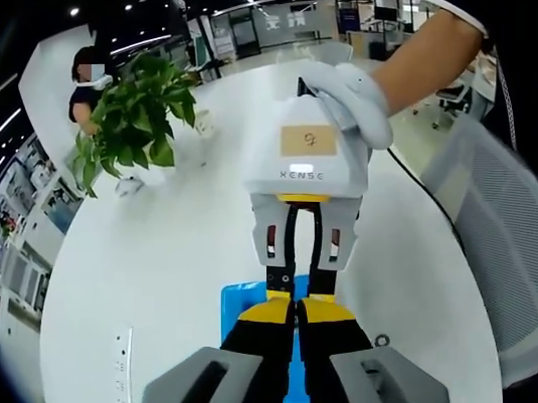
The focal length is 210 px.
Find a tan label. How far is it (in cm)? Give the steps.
Location: (303, 139)
Endpoints: (281, 141), (335, 141)
Size in pixels = 335 - 281 = 54 px
True size: about 2.5 cm
Distance from the camera = focal length * true size / size in pixels = 210 * 2.5 / 54 = 9.7 cm
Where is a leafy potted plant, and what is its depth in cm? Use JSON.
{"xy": [133, 109], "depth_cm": 30.2}
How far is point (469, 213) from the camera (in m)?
0.300
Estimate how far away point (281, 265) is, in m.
0.166
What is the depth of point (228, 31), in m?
4.081
